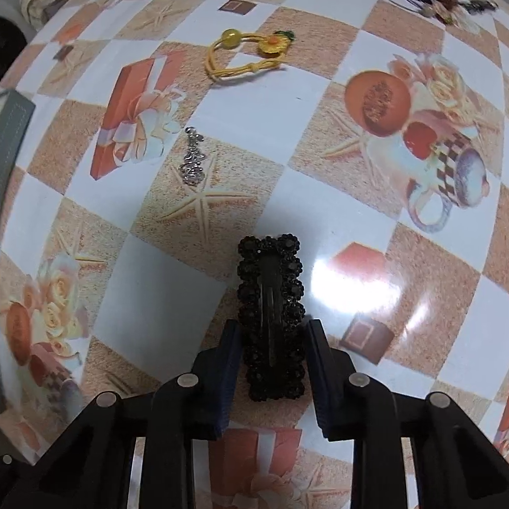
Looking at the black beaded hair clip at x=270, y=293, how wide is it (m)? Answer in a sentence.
The true width of the black beaded hair clip at x=270, y=293 is 0.029 m.

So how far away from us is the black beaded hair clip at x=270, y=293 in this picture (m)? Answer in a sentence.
Along the camera's viewing axis, the black beaded hair clip at x=270, y=293 is 0.117 m out.

